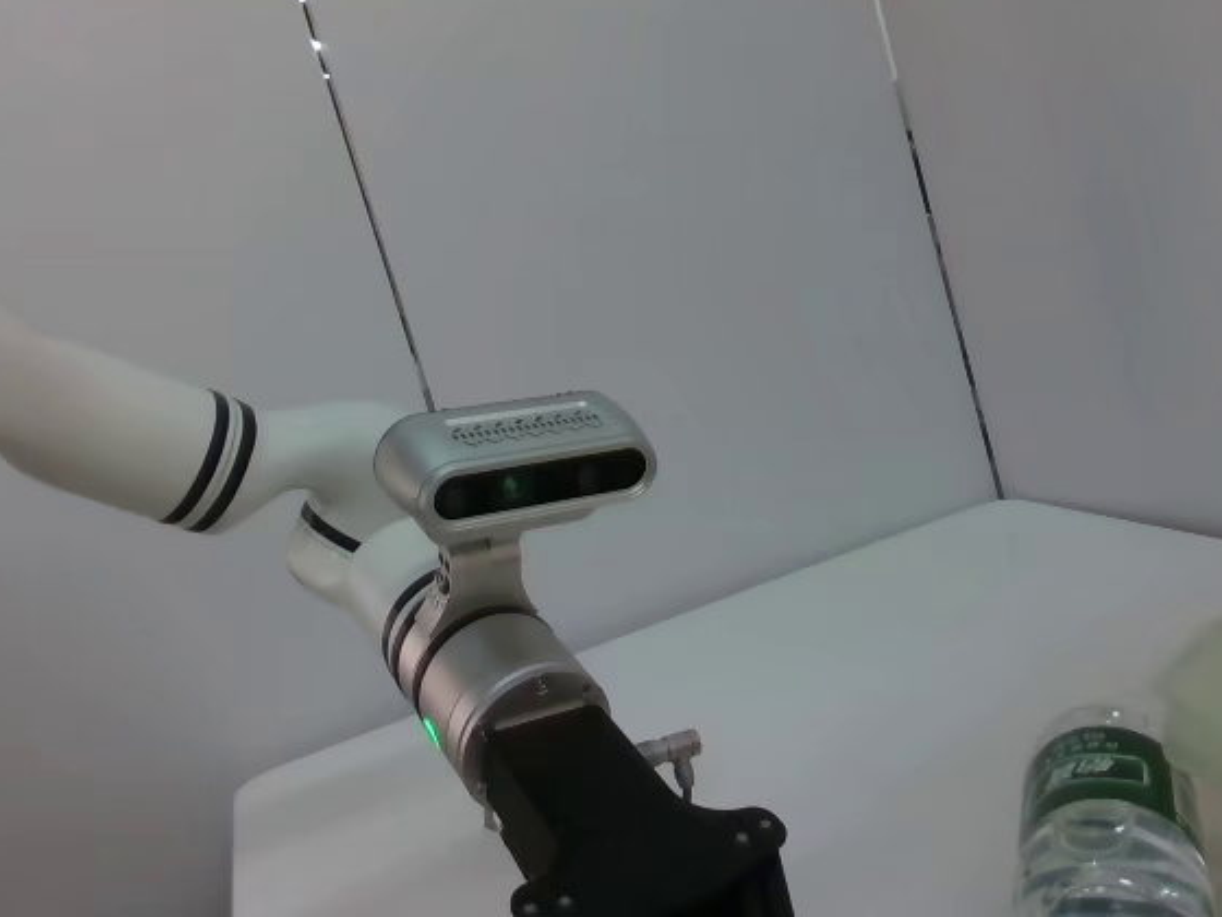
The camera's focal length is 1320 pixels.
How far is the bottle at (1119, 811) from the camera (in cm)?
41.0
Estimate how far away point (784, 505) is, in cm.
98.8
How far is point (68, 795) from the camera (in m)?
0.864
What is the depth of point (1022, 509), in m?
0.995
